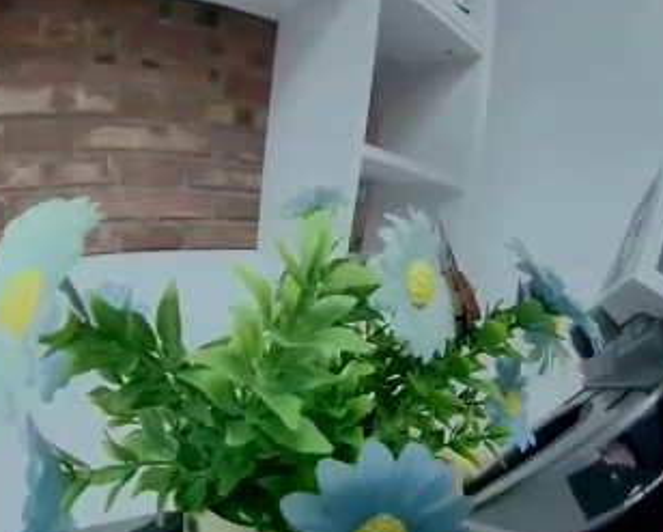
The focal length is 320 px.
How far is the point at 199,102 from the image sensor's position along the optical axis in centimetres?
57.4

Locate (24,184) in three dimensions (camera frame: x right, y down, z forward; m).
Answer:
(-0.483, -0.167, 0.405)

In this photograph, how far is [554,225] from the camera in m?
0.504

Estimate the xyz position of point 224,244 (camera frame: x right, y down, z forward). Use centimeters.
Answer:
(-21.8, -5.0, 66.2)

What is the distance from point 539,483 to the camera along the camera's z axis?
0.088 m

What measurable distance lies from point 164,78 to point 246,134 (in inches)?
7.35

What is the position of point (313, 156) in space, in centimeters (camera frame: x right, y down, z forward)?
(-2.4, -16.2, 48.6)

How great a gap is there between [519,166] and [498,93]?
145 millimetres

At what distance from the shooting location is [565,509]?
0.264 feet

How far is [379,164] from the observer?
1.579ft

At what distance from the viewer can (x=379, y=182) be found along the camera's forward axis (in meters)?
0.737

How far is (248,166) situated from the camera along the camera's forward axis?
0.665 metres

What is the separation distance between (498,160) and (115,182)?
2.186 ft

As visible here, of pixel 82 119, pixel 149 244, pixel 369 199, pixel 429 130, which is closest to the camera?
pixel 82 119

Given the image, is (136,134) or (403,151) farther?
(403,151)

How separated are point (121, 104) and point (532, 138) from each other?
685mm

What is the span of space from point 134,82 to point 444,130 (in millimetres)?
561

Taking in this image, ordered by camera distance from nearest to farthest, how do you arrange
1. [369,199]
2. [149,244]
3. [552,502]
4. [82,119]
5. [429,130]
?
1. [552,502]
2. [82,119]
3. [149,244]
4. [429,130]
5. [369,199]

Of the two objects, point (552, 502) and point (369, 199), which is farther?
point (369, 199)

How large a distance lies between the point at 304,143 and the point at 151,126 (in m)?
0.279

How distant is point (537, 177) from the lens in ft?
1.726

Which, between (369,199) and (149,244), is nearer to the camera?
(149,244)

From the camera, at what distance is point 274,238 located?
1.876 ft
